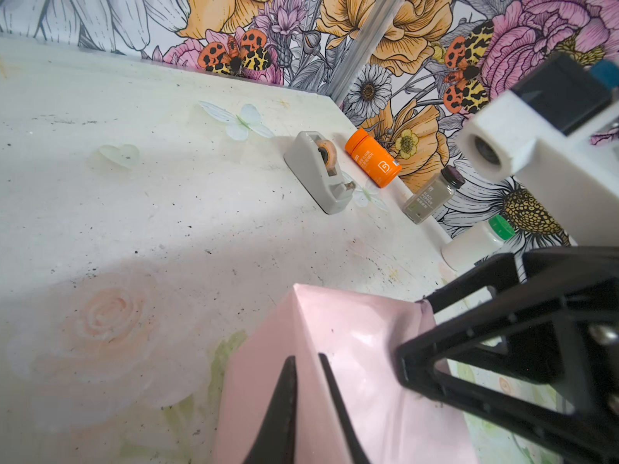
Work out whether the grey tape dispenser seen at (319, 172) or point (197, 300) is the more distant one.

grey tape dispenser seen at (319, 172)

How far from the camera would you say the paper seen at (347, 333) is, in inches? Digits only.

4.5

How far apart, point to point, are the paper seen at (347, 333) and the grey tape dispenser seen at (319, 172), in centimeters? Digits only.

28.4

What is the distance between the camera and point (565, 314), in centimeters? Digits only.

8.9

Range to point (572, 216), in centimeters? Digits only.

12.1

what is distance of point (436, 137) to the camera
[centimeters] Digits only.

59.8

